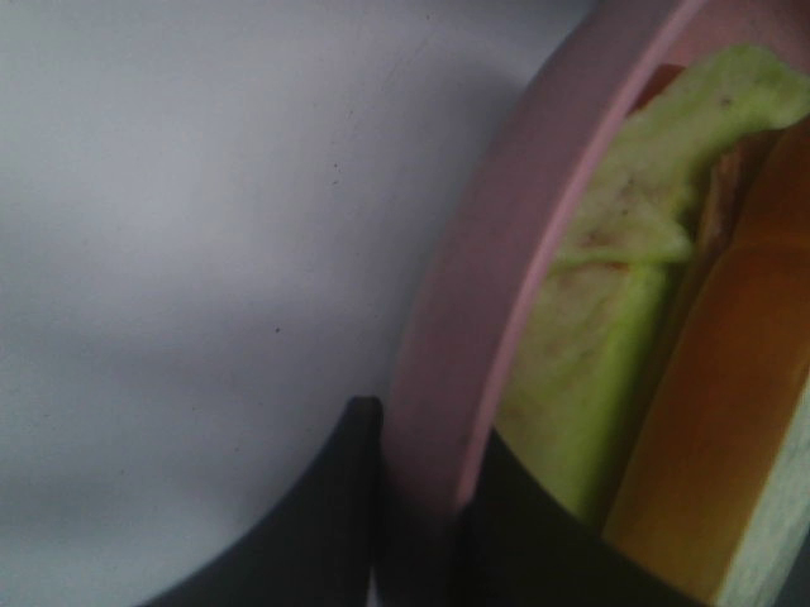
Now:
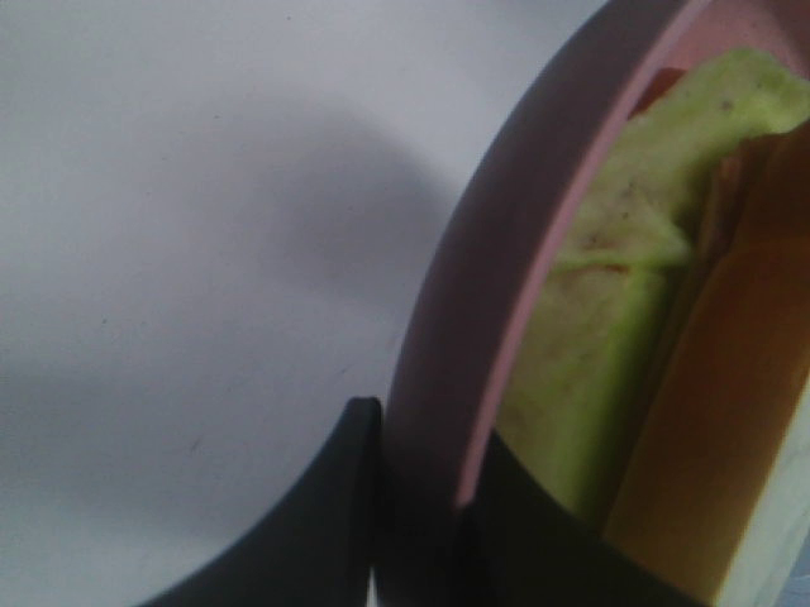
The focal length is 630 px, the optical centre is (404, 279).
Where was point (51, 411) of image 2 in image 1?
out of view
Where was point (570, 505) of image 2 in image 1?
moved
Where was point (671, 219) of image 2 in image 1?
moved
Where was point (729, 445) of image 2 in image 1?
moved
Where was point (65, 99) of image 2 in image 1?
out of view
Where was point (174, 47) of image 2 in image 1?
out of view
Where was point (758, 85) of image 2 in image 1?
moved
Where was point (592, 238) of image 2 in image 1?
moved
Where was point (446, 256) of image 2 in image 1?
moved
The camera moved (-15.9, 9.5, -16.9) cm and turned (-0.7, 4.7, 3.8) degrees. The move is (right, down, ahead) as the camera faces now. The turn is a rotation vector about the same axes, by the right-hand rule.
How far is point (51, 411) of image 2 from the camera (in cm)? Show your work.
Match in image 1: out of view, so can't triangulate
Estimated depth ≈ 24.3 cm
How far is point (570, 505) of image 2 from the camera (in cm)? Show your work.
Match in image 1: it moved, so can't triangulate
Estimated depth ≈ 11.2 cm
